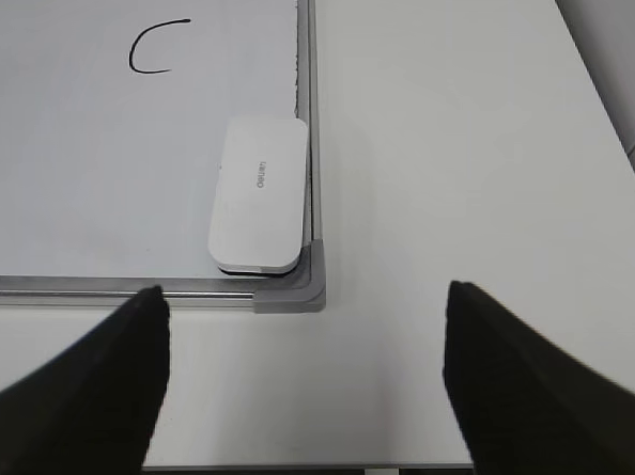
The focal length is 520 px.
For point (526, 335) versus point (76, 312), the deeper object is point (76, 312).
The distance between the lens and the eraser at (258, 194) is 37.1 cm.
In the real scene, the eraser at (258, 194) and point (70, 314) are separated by 14.4 cm, point to point.
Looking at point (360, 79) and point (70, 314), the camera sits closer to point (70, 314).
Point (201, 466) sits 29.8 cm from the camera.
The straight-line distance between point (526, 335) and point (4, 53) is 50.8 cm.
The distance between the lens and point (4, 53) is 45.4 cm.
